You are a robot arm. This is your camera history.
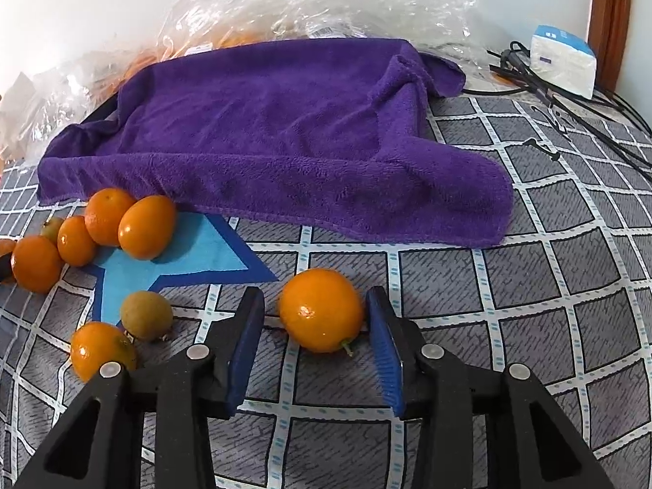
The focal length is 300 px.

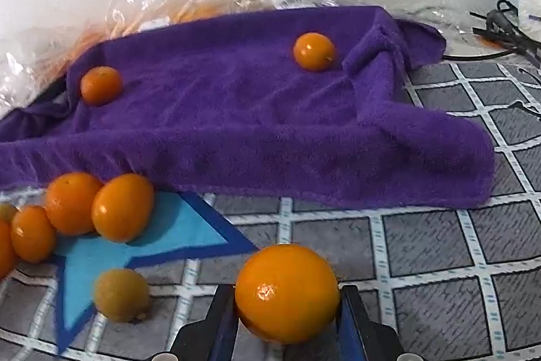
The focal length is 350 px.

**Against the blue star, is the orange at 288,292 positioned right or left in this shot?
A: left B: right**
B

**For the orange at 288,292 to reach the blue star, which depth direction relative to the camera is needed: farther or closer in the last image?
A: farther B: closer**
A

